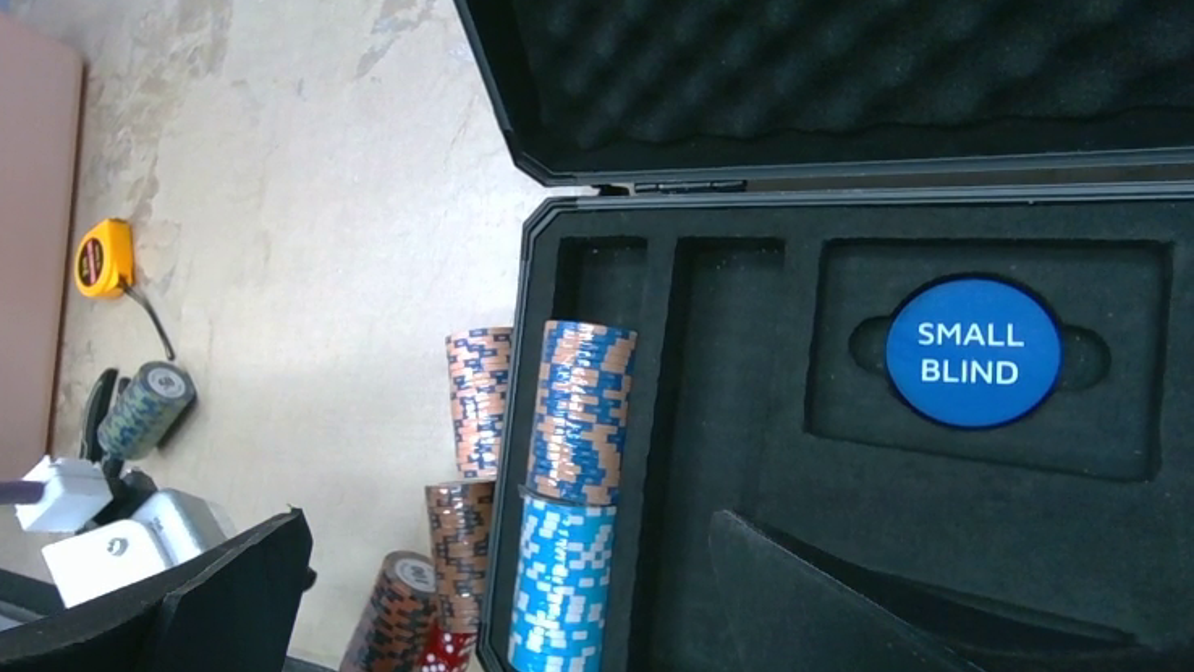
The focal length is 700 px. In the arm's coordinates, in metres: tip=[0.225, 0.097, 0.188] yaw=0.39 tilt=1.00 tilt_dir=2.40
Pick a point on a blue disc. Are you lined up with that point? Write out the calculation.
Blue disc: pixel (973, 350)
Going straight down, the gripper lands at: (725, 478)
Error right in the image ≈ 0.084 m
Error up in the image ≈ 0.043 m
Image right, in the arm's axes = (cos(yaw), sin(yaw)) = (cos(0.39), sin(0.39)) = (0.925, 0.380)
Image up, in the arm's axes = (-sin(yaw), cos(yaw)) = (-0.380, 0.925)
Move = error right · image right + error up · image up = 0.084 · (0.925, 0.380) + 0.043 · (-0.380, 0.925) = (0.061, 0.072) m
New position = tip + move = (0.225, 0.097) + (0.061, 0.072) = (0.286, 0.169) m
Length of the move = √(0.061² + 0.072²) = 0.094 m
Lined up (within 0.02 m)? 0.094 ≥ 0.02, so no
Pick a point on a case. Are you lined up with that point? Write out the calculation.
Case: pixel (696, 68)
Going straight down, the gripper lands at: (725, 478)
Error right in the image ≈ 0.008 m, after correcting for the viewing angle (in raw pixels, the point is left of the landing spot)
Error up in the image ≈ 0.147 m
Image right, in the arm's axes = (cos(yaw), sin(yaw)) = (cos(0.39), sin(0.39)) = (0.925, 0.380)
Image up, in the arm's axes = (-sin(yaw), cos(yaw)) = (-0.380, 0.925)
Move = error right · image right + error up · image up = 0.008 · (0.925, 0.380) + 0.147 · (-0.380, 0.925) = (-0.048, 0.139) m
New position = tip + move = (0.225, 0.097) + (-0.048, 0.139) = (0.177, 0.236) m
Length of the move = √((-0.048)² + 0.139²) = 0.147 m
Lined up (within 0.02 m)? 0.147 ≥ 0.02, so no
